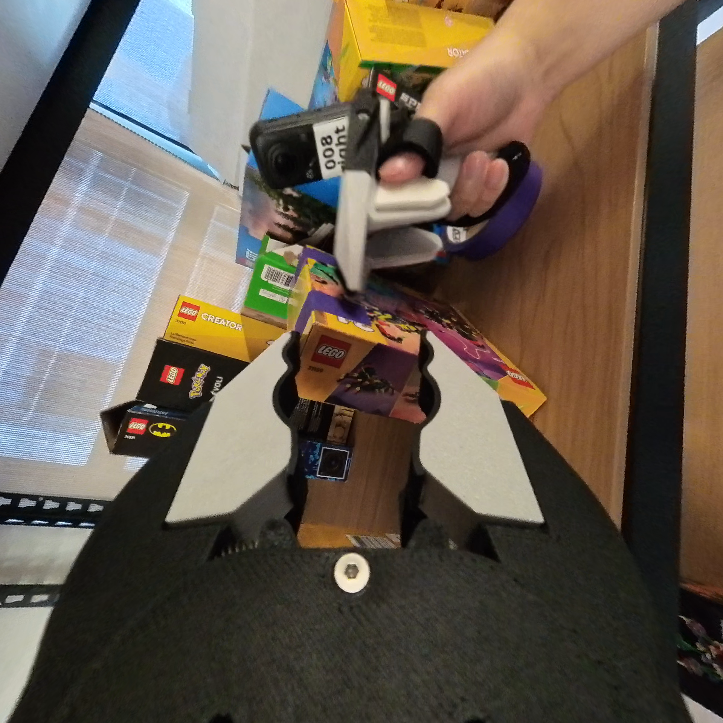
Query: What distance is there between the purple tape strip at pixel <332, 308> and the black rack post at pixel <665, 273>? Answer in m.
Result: 0.201 m.
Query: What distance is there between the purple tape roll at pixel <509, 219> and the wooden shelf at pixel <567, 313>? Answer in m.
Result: 0.103 m.
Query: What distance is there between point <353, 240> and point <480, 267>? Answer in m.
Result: 0.182 m.
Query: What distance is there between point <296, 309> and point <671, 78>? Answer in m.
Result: 0.298 m.
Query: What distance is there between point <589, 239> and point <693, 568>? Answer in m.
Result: 0.586 m.
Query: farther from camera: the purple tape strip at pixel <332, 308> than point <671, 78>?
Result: No.
